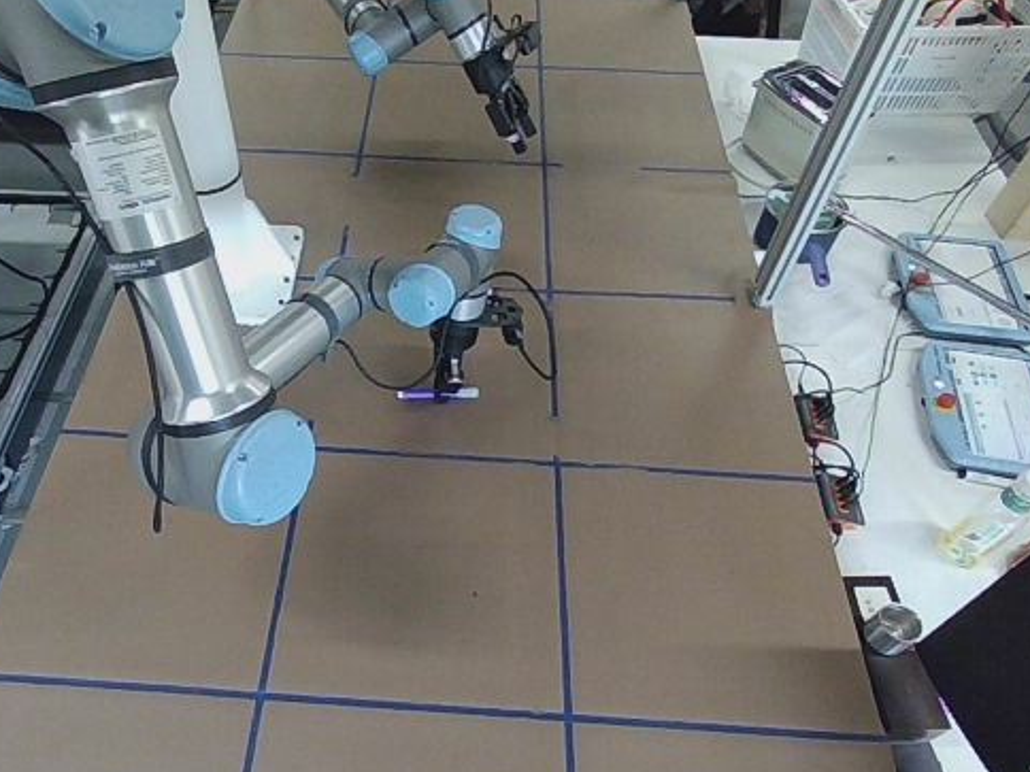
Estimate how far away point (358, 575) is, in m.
1.124
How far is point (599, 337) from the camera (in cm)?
139.8
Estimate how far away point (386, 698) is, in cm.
102.0
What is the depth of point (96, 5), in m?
0.550
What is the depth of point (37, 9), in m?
0.557
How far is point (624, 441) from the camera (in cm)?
126.3
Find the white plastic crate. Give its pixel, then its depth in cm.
(969, 45), 184.4 cm
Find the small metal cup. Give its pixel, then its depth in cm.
(894, 630), 108.9 cm
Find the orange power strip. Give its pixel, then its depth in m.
(818, 415), 1.379 m
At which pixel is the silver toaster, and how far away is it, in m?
(790, 105), 1.744 m
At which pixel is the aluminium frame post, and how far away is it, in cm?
(854, 124), 113.5 cm
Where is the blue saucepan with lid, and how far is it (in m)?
(835, 213), 1.632 m
